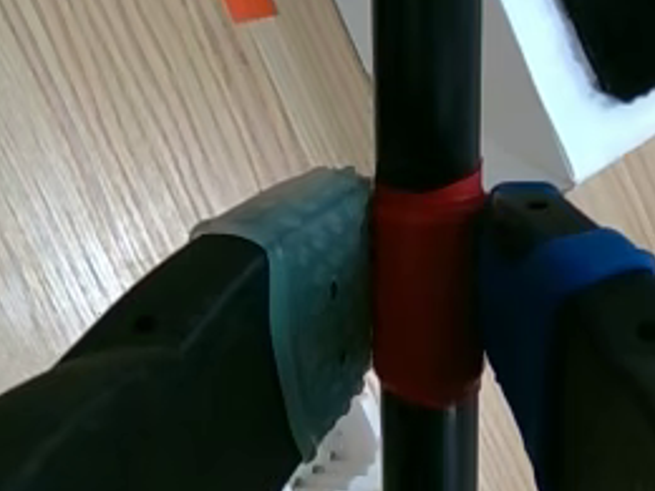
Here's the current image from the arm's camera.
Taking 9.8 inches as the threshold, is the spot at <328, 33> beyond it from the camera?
Yes.
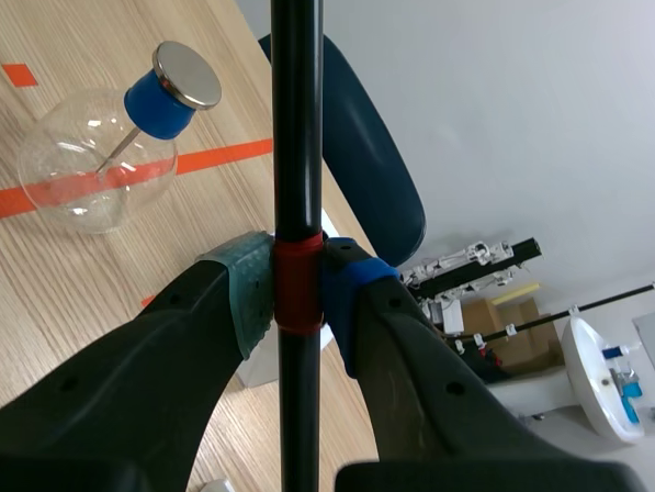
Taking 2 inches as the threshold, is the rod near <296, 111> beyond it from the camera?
Yes.
